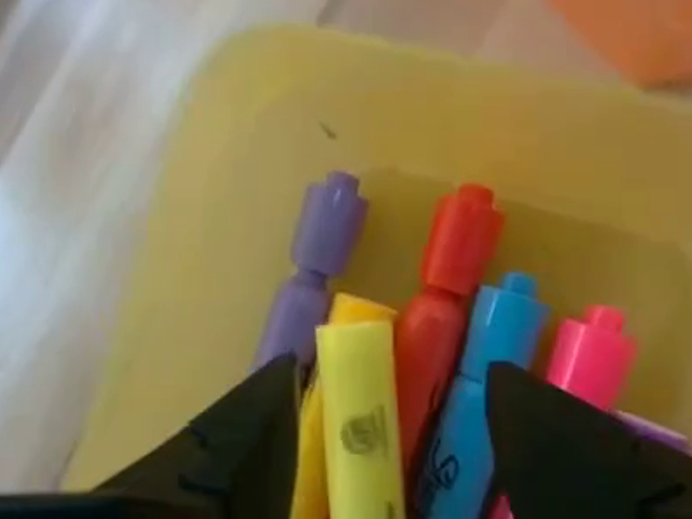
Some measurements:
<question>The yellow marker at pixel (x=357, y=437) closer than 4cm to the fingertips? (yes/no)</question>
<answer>Yes.</answer>
